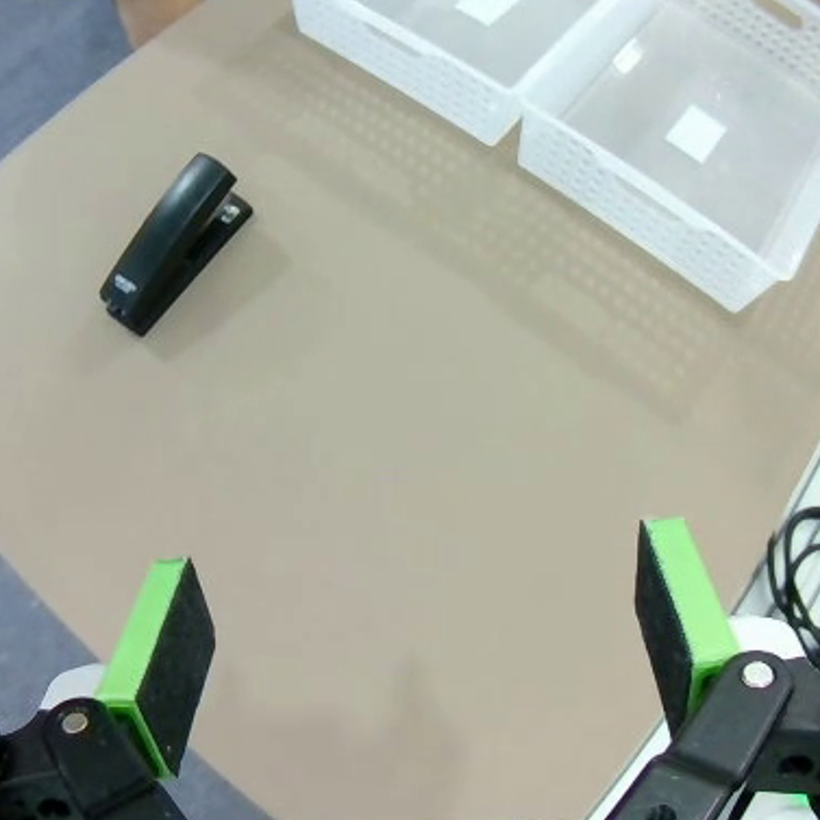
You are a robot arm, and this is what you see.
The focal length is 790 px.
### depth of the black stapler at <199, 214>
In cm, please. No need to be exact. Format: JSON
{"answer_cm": 49}

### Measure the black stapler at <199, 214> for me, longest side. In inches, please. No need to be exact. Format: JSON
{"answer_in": 5}

